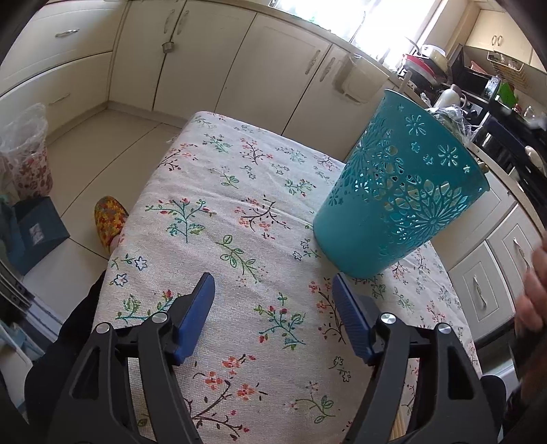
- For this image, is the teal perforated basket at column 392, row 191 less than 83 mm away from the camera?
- No
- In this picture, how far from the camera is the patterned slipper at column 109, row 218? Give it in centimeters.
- About 43.5 cm
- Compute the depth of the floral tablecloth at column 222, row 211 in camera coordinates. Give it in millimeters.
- About 180 mm
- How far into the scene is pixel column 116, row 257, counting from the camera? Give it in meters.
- About 0.111 m
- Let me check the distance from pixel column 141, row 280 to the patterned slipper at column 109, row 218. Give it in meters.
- About 0.477 m
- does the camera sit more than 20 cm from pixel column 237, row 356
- No
